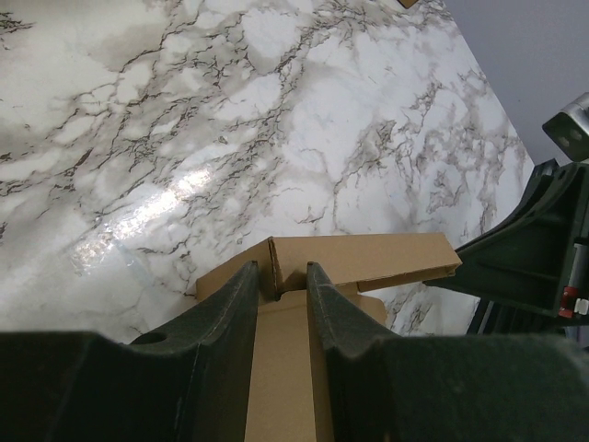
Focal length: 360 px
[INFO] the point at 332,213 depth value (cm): 28.7
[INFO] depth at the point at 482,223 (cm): 43.1
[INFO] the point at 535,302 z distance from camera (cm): 23.9
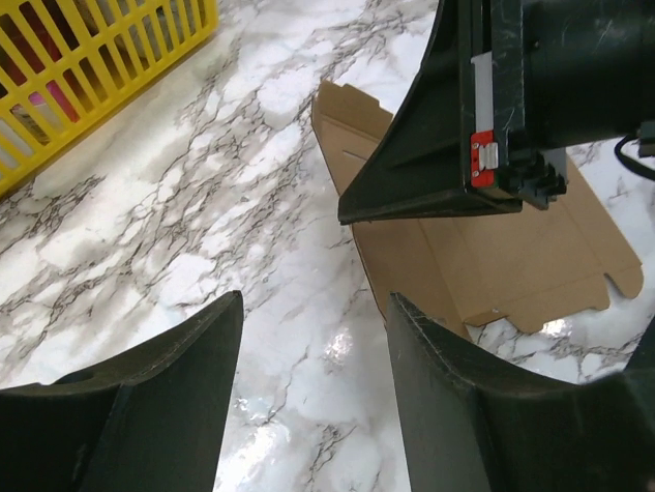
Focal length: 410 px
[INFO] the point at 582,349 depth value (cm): 25.6
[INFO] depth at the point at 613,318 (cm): 26.5
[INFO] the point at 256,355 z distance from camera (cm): 25.8
